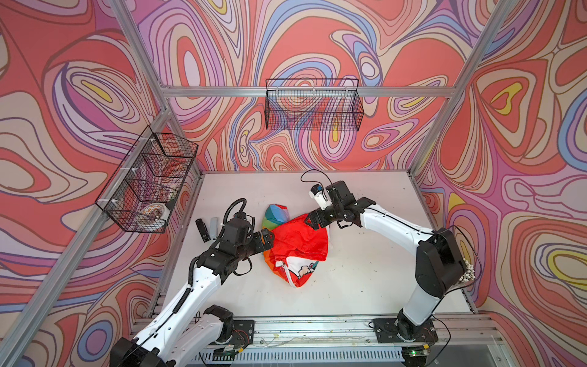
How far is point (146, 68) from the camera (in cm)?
81.5
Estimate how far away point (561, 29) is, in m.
0.56
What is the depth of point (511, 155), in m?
0.69
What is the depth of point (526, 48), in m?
0.65
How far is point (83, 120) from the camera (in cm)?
59.3
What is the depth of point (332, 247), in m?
0.93
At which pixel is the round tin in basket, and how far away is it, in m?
(155, 214), 0.717 m
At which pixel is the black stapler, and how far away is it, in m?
(202, 228), 0.966 m
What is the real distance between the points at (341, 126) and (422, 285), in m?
0.77
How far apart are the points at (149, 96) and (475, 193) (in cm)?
128.2
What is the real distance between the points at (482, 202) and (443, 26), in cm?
62.5
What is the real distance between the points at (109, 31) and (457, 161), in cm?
130.3
